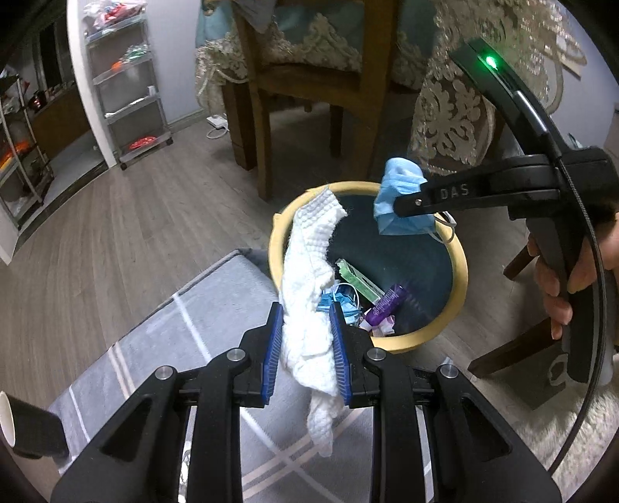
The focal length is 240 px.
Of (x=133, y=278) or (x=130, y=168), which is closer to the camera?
(x=133, y=278)

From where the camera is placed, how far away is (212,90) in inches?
23.93

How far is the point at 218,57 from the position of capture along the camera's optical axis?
18.68 inches

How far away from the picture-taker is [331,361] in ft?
0.34

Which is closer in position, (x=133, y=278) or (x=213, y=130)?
(x=133, y=278)

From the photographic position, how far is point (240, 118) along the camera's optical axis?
67.5 centimetres

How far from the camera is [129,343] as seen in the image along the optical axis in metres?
0.23

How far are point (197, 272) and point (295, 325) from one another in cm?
53.1

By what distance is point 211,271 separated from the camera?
29.9 cm

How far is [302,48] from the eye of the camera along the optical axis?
1.138 feet

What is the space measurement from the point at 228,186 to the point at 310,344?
2.591ft

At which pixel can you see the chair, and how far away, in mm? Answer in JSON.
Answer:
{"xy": [310, 77], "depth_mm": 367}

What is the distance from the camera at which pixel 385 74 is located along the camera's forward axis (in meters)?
0.26

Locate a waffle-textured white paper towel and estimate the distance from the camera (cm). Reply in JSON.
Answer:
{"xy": [310, 294], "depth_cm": 13.1}

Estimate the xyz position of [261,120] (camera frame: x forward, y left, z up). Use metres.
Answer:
(0.545, 0.116, 0.343)

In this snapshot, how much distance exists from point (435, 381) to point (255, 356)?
2.48 inches

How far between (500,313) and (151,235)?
107.3 centimetres

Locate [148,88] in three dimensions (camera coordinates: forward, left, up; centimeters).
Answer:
(79.8, 81.0, 84.8)

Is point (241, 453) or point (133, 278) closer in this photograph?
point (241, 453)
